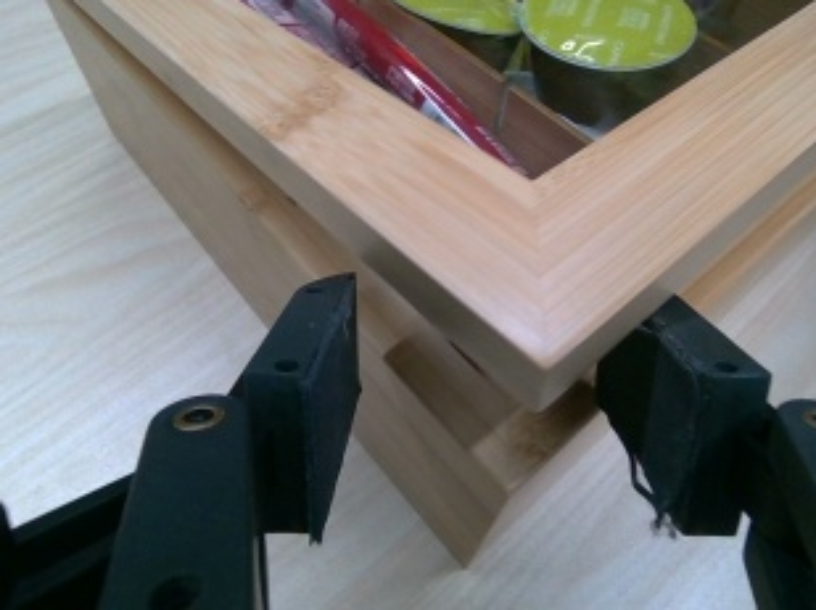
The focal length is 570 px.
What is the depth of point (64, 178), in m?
0.233
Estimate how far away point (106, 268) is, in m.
0.209
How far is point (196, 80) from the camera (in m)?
0.103
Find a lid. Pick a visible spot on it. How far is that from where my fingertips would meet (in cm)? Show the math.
Where the fingertips would meet: at (485, 326), depth ≈ 11.2 cm
Lid: at (608, 22), depth ≈ 17.0 cm
Ahead = object depth - fingertip depth = 17.0 - 11.2 = 5.8 cm
Right of the fingertips ≈ 4.3 cm
Down from the fingertips ≈ -8.7 cm
Straight-line distance = √(ahead² + right² + down²) = √(5.8² + 4.3² + (-8.7)²) = 11.3 cm
